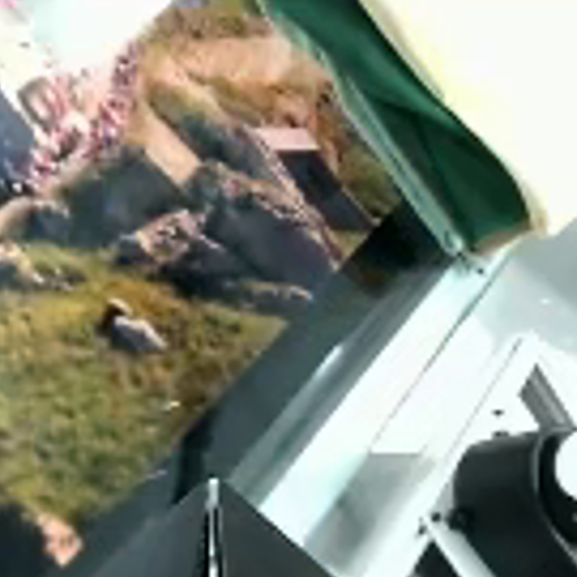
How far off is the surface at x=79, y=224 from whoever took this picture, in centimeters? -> 64.1 cm
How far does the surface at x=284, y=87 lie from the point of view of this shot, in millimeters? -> 811 mm
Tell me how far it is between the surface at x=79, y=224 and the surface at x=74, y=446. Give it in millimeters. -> 142 mm
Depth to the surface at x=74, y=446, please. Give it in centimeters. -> 59.4 cm
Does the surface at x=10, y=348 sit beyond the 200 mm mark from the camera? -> Yes
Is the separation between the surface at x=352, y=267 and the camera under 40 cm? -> No
